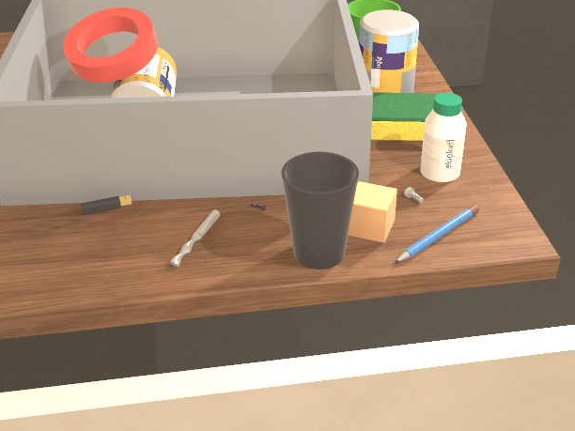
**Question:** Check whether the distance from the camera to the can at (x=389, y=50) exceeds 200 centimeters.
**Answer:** no

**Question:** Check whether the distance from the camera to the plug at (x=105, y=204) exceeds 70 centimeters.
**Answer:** yes

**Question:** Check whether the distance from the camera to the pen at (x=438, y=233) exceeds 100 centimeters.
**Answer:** no

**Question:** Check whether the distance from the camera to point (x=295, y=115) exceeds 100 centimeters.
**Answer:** no

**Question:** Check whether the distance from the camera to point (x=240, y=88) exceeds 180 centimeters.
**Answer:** no

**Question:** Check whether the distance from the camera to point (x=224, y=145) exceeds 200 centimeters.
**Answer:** no

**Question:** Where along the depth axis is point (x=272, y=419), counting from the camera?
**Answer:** approximately 47.9 centimeters

